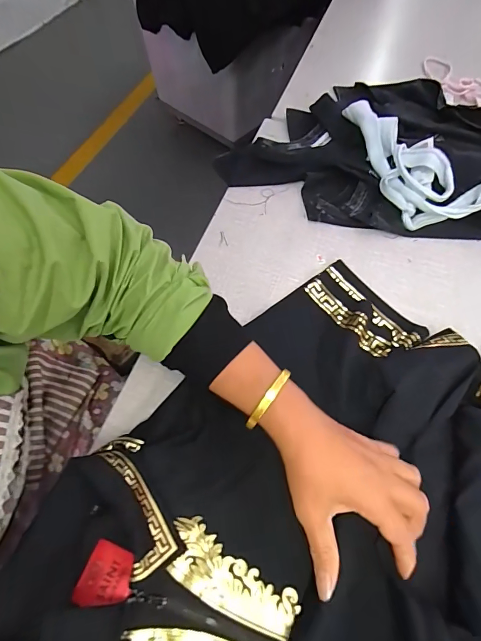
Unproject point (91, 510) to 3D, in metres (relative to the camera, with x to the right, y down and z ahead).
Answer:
(-0.146, 0.184, 0.376)

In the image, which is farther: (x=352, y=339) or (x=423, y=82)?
(x=423, y=82)

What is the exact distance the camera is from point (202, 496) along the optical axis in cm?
37.7

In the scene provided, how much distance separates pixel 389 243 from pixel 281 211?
0.583 feet

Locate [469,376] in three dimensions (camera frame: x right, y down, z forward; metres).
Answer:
(0.267, 0.063, 0.422)

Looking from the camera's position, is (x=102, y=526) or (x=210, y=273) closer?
(x=102, y=526)

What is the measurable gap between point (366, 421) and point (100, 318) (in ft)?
0.97

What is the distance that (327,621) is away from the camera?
0.34 meters

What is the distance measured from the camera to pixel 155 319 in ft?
1.11

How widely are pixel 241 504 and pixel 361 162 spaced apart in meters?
0.54

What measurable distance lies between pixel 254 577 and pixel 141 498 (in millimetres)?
129

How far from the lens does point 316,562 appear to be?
1.051 feet

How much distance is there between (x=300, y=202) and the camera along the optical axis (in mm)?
579

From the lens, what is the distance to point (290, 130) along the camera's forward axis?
691mm

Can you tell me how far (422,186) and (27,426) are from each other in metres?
0.63

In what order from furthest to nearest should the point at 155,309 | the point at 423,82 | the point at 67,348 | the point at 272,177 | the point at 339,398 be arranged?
the point at 423,82, the point at 272,177, the point at 67,348, the point at 339,398, the point at 155,309

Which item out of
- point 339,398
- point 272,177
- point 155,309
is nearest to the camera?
point 155,309

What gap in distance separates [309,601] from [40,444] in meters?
0.31

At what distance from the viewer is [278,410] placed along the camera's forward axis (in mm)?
333

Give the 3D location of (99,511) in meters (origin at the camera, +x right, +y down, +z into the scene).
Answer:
(-0.137, 0.184, 0.374)

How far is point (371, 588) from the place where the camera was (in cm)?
34.5

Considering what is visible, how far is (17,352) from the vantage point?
0.30 m

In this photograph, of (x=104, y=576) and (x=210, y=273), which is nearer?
(x=104, y=576)
